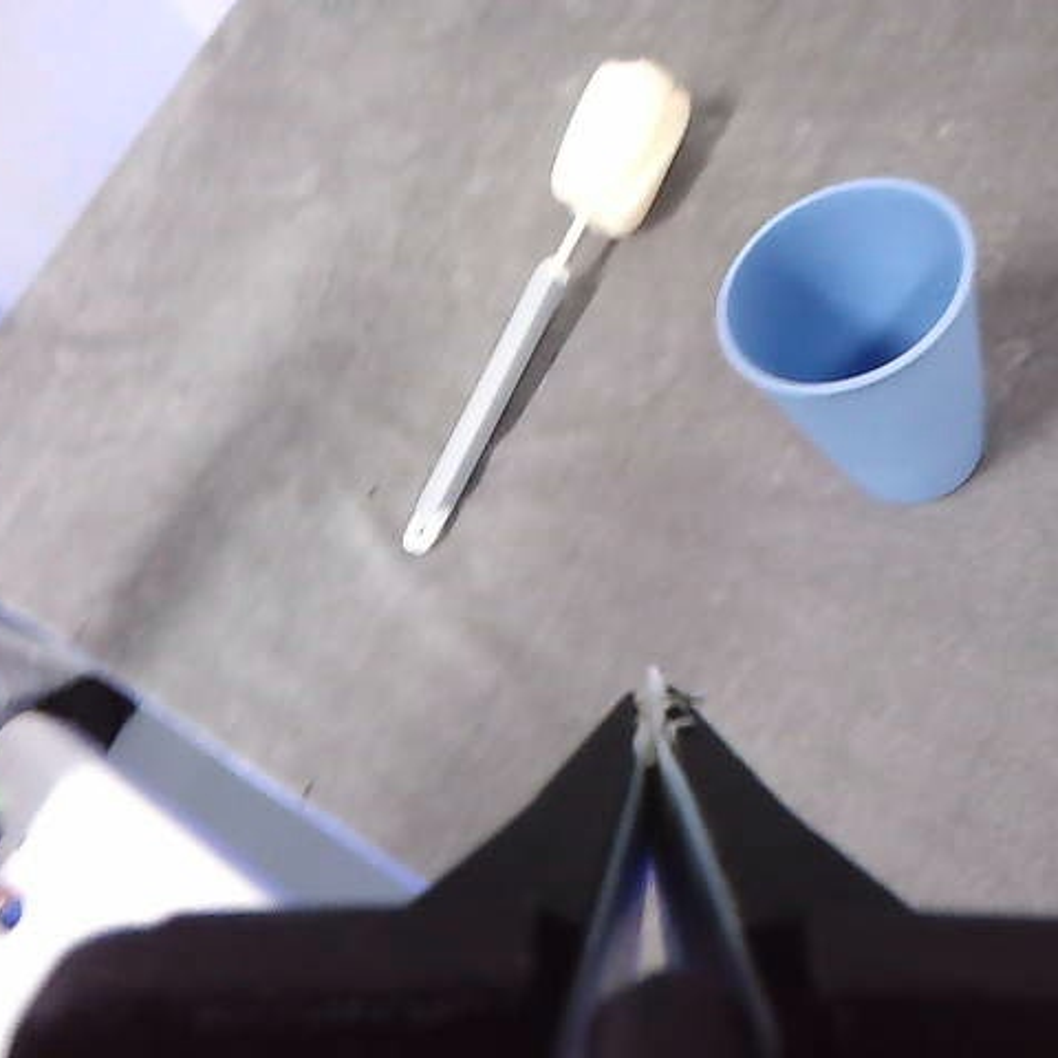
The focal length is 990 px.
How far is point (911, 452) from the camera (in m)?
0.339
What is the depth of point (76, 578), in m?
0.601
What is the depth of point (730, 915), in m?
0.079
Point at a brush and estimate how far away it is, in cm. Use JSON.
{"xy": [538, 309], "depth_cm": 50.8}
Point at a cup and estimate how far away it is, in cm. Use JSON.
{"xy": [862, 333], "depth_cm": 38.5}
